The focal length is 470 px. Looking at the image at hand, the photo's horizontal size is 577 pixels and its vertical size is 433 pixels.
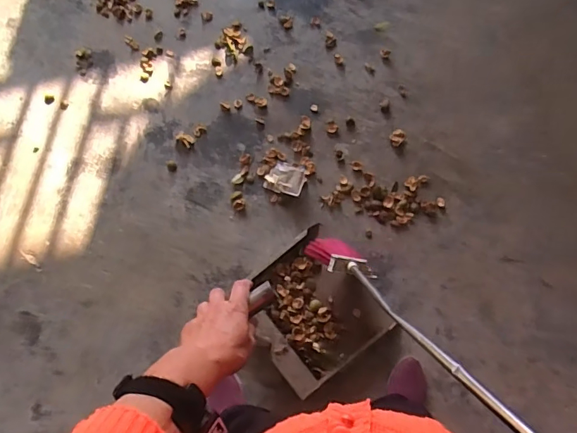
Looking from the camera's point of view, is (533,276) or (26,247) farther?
(26,247)

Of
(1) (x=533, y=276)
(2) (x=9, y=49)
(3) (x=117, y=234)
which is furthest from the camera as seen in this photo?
(2) (x=9, y=49)

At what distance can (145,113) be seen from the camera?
1.385 meters

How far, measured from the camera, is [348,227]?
1.285m

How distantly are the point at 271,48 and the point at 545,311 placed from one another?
106.4cm

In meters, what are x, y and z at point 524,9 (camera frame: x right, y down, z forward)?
(0.683, -0.599, 1.356)

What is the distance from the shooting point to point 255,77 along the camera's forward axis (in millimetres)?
1386

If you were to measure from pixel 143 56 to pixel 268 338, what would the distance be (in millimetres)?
916

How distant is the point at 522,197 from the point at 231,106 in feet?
2.734

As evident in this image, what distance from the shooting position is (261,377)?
1173 mm

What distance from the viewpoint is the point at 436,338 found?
48.66 inches

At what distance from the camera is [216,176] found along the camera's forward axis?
4.382 feet

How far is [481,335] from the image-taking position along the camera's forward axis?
4.141 ft

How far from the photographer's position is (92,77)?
4.636ft

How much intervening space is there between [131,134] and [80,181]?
0.674 feet

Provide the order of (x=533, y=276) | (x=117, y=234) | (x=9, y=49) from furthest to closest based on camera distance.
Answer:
(x=9, y=49) → (x=117, y=234) → (x=533, y=276)

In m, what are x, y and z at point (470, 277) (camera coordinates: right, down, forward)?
(0.465, 0.156, 1.195)

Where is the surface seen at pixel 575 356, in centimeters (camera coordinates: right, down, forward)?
(74.4, 36.2, 121.2)

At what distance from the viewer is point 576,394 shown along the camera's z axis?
3.956 feet

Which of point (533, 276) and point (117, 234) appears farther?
point (117, 234)

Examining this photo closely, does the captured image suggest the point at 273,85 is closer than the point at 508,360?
No

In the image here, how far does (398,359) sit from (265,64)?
2.993ft

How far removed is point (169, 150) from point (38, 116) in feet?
1.389
